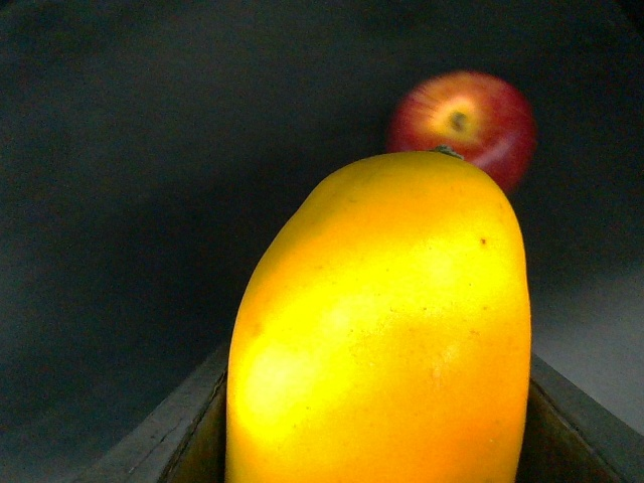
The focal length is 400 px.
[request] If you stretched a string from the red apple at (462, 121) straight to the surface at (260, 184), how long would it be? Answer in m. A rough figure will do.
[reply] 0.15 m
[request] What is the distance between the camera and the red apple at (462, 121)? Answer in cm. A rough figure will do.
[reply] 21 cm
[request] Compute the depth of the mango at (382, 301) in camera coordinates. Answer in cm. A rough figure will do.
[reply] 6 cm
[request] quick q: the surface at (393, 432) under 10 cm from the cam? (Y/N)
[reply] Y
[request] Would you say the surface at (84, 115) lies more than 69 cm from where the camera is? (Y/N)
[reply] N
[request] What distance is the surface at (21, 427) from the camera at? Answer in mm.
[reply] 285 mm
